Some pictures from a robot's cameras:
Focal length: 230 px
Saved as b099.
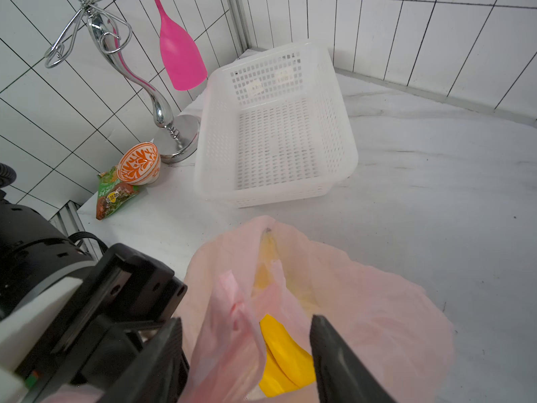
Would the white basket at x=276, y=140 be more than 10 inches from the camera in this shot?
Yes
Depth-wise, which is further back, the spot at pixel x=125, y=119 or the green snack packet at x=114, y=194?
spot at pixel x=125, y=119
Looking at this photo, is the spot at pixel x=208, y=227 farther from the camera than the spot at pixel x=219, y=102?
No
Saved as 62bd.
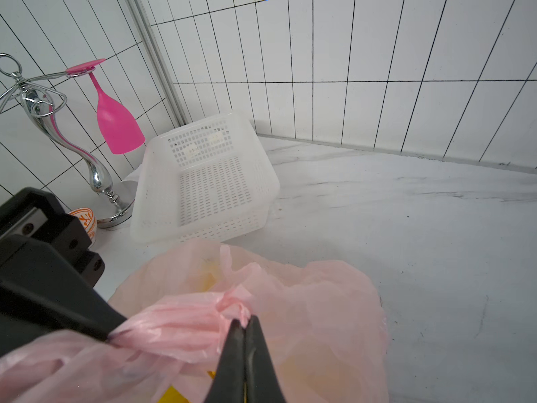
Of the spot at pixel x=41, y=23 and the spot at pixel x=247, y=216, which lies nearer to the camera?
spot at pixel x=247, y=216
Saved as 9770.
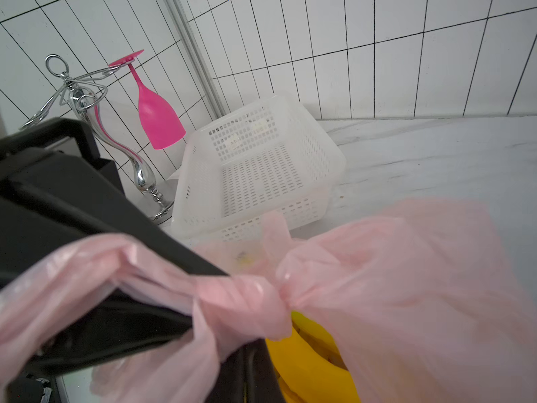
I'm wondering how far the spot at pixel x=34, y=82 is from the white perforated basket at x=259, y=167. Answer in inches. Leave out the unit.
20.4
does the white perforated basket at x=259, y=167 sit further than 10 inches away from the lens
Yes
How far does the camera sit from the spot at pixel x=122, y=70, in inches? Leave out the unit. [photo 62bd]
25.4
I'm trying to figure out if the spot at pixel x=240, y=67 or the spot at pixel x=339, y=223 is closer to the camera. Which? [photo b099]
spot at pixel x=339, y=223
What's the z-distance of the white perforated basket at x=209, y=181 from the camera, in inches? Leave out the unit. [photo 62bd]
23.1
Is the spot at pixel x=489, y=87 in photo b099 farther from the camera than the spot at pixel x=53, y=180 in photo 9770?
Yes
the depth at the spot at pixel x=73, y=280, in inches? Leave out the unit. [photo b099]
4.1
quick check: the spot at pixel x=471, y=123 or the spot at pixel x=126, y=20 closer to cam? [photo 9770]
spot at pixel x=471, y=123
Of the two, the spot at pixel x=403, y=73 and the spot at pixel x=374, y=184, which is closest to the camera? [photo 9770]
spot at pixel x=374, y=184
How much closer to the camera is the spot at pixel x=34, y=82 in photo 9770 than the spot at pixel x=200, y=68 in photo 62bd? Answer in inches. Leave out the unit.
10.1
